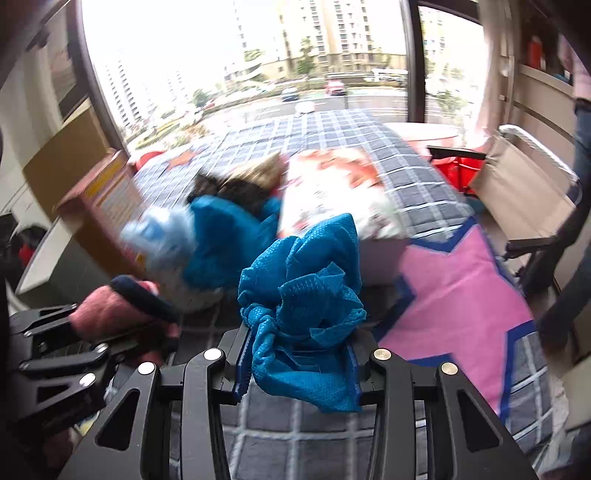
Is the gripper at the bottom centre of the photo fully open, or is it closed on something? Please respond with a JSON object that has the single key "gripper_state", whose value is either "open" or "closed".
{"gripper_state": "closed"}
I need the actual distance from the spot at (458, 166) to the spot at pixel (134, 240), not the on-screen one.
91.9 cm
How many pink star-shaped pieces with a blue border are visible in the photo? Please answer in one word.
One
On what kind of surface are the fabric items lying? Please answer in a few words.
A checked grey-blue cloth
